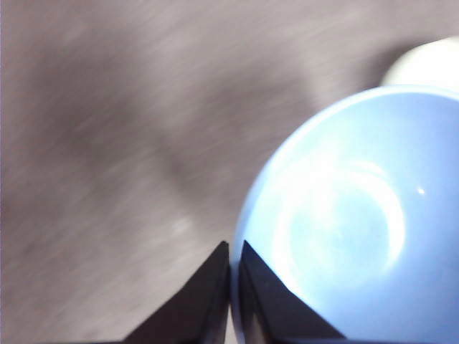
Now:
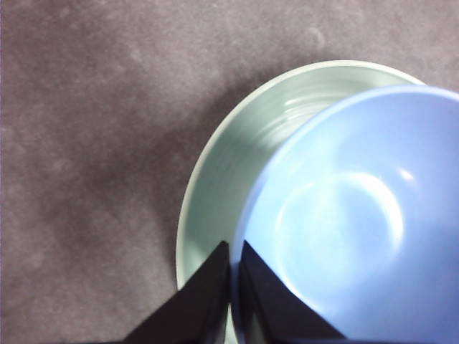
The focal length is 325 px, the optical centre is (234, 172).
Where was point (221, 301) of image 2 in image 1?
on the gripper
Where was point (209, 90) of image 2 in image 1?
[385, 47]
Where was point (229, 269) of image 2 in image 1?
on the gripper
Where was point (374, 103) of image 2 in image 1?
moved
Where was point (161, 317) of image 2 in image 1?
on the gripper
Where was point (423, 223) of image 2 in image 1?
out of view
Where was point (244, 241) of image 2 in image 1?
on the gripper
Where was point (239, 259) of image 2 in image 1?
on the gripper
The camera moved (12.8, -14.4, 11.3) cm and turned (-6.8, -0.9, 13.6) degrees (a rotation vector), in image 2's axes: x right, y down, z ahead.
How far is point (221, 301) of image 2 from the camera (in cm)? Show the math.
In image 1: it moves with the camera, so can't triangulate
Estimated depth ≈ 9.2 cm
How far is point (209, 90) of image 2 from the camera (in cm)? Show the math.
In image 1: (385, 47)
Lens distortion: small
Corrected for the turn = (385, 47) rotated by (6.8, 0.9, -13.6) degrees = (360, -36)
Shift in x = 360 − 209 = 151 px
Pixels from centre = 360 − 234 = 126 px
Depth = (focal length × move right − pixels from centre × move ahead) / shift = (325 × 12.8 − 126 × 11.3) / 151 = (4160 − 1423.8) / 151 = 2736.2 / 151 = 18.1 cm
